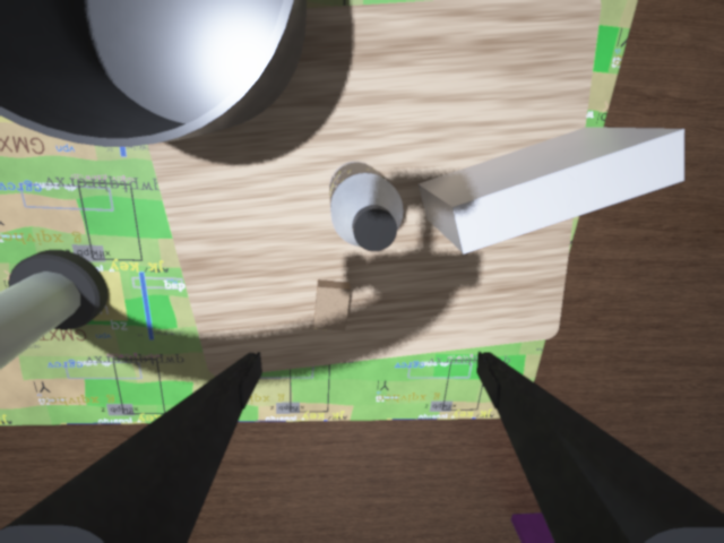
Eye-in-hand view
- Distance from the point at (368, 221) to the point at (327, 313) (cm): 21
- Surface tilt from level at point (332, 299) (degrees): 0
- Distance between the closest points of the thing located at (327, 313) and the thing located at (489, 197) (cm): 12
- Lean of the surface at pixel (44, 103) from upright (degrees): 1
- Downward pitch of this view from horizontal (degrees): 68
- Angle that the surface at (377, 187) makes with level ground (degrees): 65
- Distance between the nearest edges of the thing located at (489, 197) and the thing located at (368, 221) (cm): 4
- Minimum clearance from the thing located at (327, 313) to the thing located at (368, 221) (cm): 8
